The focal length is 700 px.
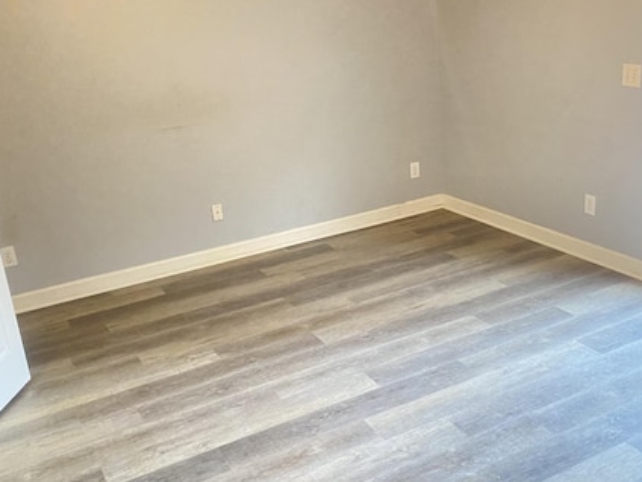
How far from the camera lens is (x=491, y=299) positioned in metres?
3.71

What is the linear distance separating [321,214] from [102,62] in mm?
1727

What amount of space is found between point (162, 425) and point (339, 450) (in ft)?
2.52

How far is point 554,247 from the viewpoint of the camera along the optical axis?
433 centimetres

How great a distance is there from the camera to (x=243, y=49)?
430 centimetres

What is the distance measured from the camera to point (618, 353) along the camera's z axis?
10.0 ft

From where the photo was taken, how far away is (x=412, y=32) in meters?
4.81

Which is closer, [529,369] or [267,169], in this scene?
[529,369]

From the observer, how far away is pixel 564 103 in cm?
403

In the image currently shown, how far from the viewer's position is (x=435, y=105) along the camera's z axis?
16.5 feet

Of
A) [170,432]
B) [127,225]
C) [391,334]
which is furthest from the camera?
[127,225]

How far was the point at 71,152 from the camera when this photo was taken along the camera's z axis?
4.04m

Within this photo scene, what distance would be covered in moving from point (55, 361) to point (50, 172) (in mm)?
1122

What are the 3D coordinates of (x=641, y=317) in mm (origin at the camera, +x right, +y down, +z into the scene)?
(1580, 378, 3351)

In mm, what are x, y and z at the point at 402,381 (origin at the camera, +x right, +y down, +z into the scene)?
(352, 606, 3008)

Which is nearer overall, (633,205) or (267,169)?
(633,205)

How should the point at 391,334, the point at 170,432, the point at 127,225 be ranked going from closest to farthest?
the point at 170,432, the point at 391,334, the point at 127,225

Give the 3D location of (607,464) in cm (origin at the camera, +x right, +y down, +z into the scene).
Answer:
(99, 77, 237)

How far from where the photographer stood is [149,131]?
419 cm

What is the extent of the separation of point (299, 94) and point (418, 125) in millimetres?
982

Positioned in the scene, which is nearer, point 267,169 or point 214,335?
point 214,335

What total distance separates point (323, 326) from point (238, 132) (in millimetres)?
1501

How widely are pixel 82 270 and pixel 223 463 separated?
2.05m
